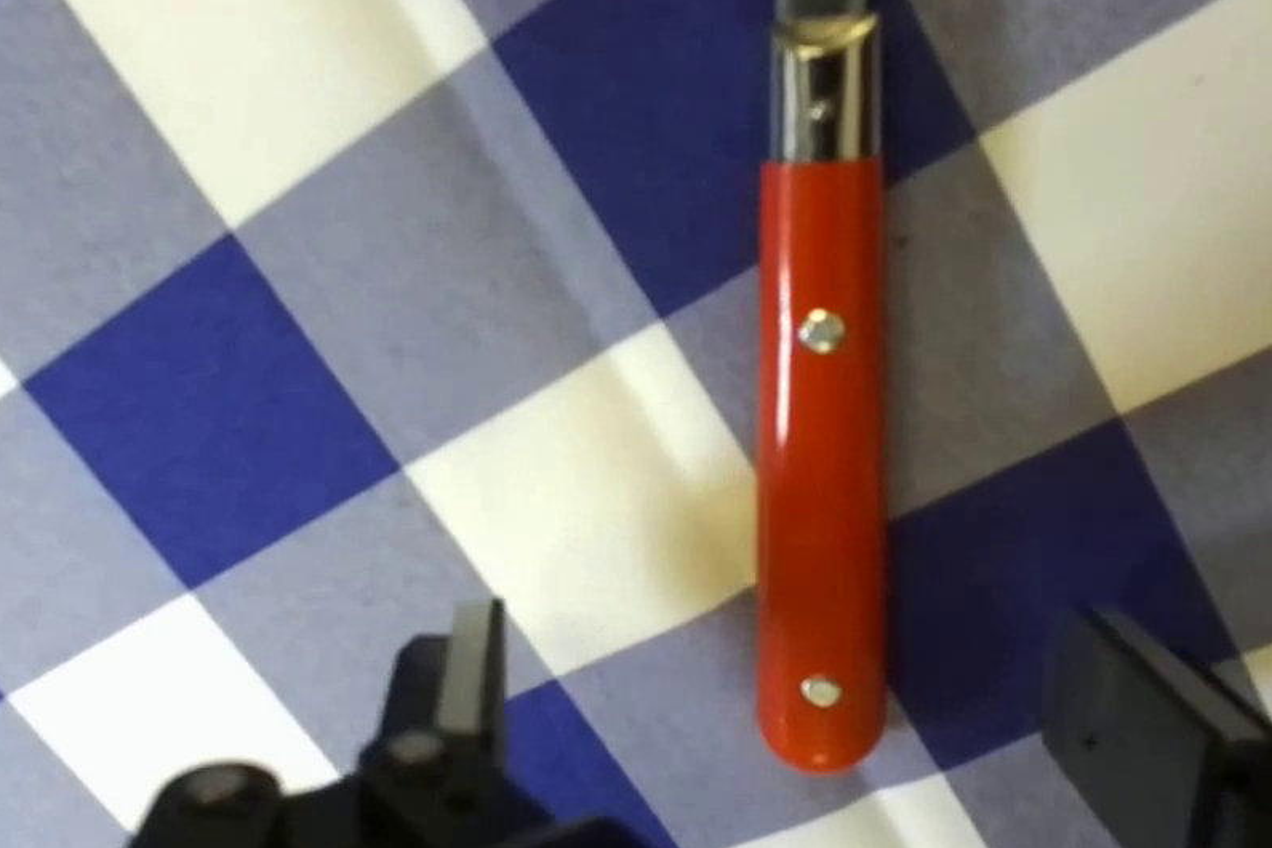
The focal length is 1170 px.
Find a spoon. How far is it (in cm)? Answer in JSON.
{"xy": [820, 458], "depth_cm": 15.4}
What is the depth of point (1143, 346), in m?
0.15
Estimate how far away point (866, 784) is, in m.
0.19
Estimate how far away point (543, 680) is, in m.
0.19
